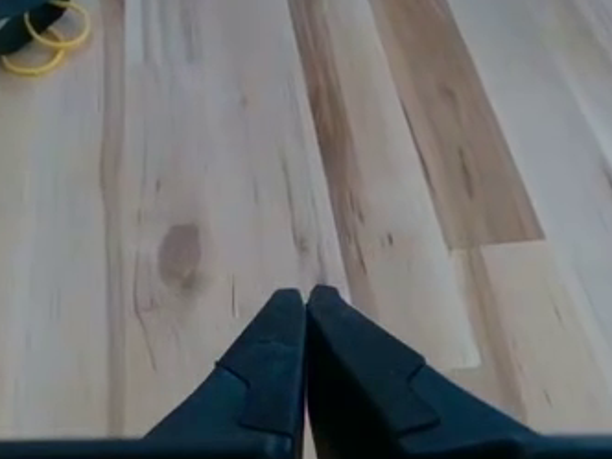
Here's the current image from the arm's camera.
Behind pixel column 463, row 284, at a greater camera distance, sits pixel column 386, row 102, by 0.045 m.
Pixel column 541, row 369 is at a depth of 0.232 m.
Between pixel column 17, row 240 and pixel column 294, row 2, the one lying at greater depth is pixel column 294, row 2.
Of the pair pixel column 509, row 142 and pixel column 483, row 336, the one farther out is pixel column 509, row 142.
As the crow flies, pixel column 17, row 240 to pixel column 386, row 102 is 0.179 m.
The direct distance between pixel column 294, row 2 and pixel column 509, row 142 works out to 0.135 m.
